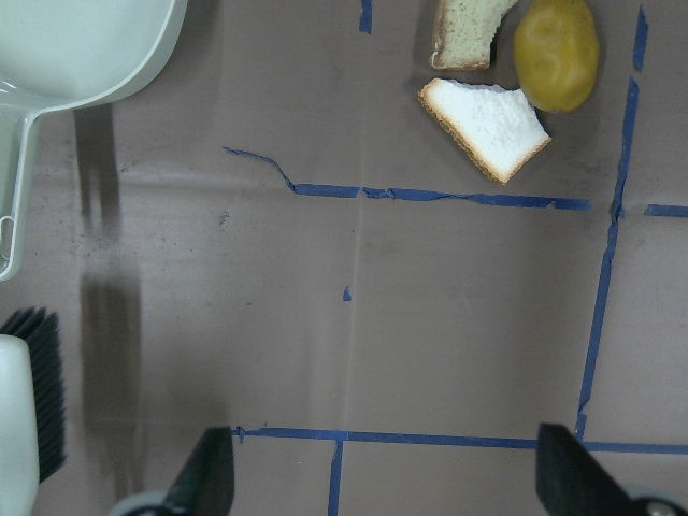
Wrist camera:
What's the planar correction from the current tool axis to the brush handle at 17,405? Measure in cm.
Left by 21.2 cm / down by 4.8 cm
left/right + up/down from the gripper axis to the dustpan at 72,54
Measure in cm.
Left by 24.6 cm / up by 20.1 cm
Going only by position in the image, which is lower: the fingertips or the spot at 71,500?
The spot at 71,500
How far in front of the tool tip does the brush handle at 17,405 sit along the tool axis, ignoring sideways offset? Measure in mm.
Approximately 137 mm
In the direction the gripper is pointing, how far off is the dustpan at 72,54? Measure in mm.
Approximately 286 mm
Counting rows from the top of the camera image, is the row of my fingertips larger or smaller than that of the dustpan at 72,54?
Larger
